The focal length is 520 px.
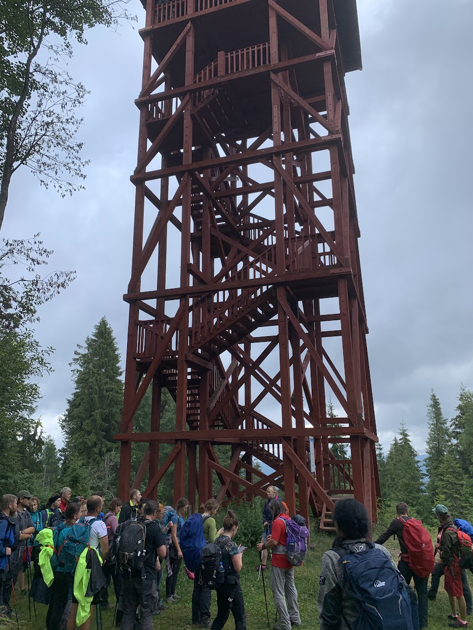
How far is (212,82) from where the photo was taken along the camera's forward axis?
606 inches

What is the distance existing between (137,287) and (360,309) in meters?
7.38

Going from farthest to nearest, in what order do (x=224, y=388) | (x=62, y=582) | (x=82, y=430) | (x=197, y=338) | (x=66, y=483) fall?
(x=82, y=430)
(x=66, y=483)
(x=224, y=388)
(x=197, y=338)
(x=62, y=582)

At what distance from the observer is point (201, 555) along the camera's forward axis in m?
5.95

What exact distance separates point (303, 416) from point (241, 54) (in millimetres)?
11451

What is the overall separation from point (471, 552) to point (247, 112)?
15.3 m

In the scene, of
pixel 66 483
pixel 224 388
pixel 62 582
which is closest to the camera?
pixel 62 582

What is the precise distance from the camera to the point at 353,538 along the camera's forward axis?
301cm

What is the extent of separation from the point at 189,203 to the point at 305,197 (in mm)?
5091

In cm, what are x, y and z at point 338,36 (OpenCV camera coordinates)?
(378, -1029, 1909)

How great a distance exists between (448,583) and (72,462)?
18548 millimetres

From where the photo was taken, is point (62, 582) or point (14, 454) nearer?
point (62, 582)

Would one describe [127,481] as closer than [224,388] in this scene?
Yes

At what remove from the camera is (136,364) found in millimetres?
14711

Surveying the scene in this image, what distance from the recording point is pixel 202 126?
1695 centimetres

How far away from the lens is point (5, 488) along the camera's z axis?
76.2 ft

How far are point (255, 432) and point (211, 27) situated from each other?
12943 millimetres

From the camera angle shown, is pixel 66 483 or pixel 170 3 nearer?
pixel 170 3

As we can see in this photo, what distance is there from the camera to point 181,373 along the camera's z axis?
1389 centimetres

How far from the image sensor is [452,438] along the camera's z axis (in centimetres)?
4759

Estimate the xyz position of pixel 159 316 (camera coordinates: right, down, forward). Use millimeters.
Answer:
(-2304, 54, 15484)

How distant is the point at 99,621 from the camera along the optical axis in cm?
674

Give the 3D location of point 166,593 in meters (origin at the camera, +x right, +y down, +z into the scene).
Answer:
(-1.16, 4.63, 8.59)
